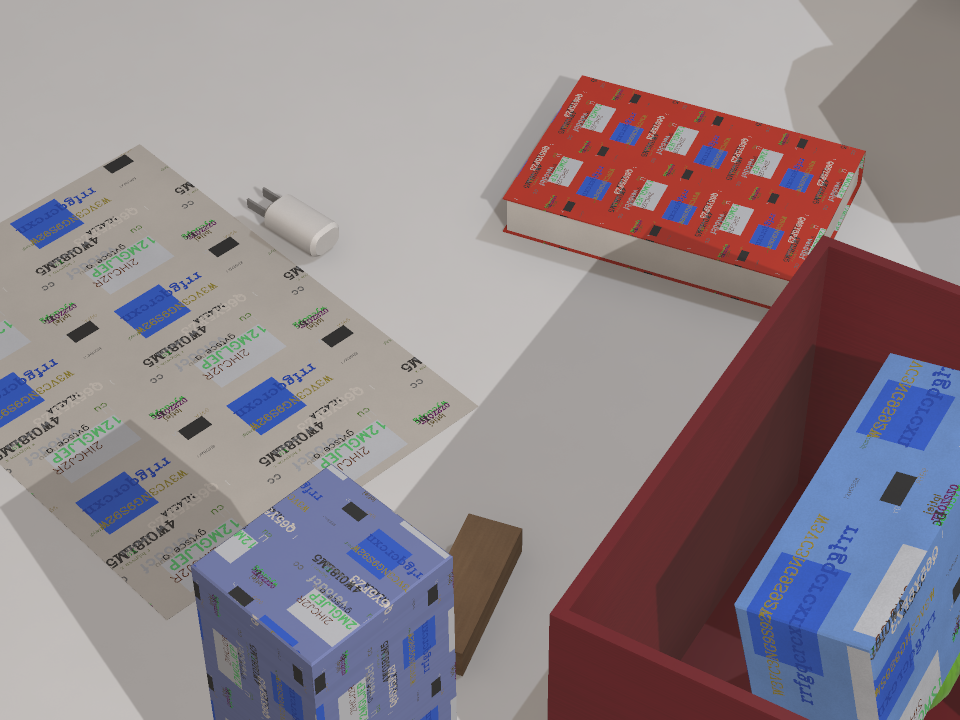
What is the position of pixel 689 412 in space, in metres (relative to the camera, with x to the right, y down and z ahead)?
(0.112, 0.028, 1.264)

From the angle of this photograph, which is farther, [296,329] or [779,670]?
[296,329]

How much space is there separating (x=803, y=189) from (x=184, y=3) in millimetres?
430

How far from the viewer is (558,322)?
4.306ft

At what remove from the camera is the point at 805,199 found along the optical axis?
1343 millimetres

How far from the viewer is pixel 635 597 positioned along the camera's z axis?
1.03m

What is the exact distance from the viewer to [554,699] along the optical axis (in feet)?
3.26

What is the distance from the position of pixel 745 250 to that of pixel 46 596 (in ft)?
1.40

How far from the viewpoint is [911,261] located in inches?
52.94

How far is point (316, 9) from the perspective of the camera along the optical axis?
1512mm

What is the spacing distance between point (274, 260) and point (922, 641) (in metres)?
0.49

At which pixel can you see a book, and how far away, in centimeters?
(682, 191), 134.9 centimeters

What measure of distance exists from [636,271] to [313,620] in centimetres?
48.1

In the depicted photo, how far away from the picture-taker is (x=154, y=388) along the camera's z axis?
1279mm

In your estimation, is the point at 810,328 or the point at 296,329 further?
the point at 296,329

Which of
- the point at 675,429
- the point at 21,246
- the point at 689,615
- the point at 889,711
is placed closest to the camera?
the point at 889,711

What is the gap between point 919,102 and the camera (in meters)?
1.44

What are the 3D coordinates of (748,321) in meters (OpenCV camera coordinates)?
(0.148, -0.021, 1.312)
